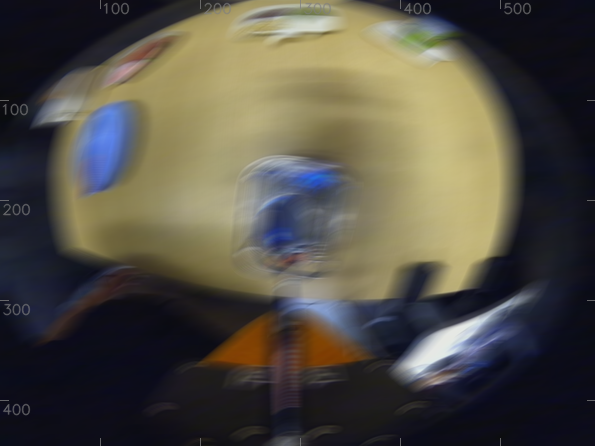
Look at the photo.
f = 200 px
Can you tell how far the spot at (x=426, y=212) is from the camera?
24.1 cm
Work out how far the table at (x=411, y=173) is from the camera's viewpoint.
22.8 cm
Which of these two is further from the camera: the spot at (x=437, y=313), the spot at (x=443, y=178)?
the spot at (x=437, y=313)
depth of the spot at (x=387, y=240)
25.7 cm
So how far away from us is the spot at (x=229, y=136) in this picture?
22.9 cm
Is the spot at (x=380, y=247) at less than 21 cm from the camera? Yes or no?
no
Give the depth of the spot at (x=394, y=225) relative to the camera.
25.0 cm
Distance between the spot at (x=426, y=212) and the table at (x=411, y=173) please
6.5 cm
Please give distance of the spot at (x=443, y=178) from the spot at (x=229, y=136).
29.5 cm
